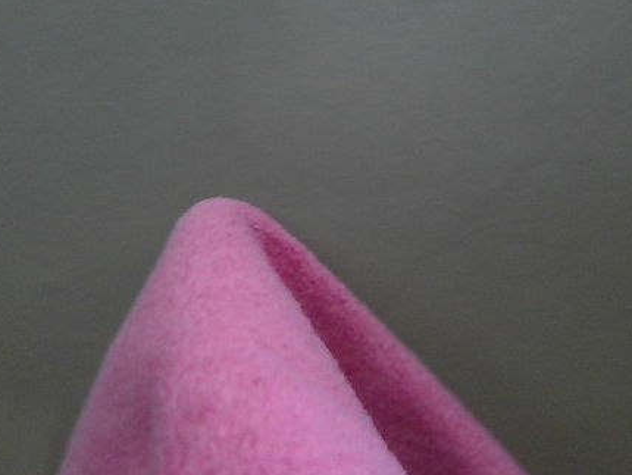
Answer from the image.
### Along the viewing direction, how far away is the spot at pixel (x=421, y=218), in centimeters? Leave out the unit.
20.5

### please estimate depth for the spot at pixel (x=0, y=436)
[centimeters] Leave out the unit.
21.3

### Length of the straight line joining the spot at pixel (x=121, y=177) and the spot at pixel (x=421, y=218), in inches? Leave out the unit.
3.7

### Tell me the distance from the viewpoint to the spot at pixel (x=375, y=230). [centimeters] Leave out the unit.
20.6

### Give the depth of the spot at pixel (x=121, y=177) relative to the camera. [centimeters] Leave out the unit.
21.2

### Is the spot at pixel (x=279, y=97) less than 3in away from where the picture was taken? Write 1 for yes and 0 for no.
0

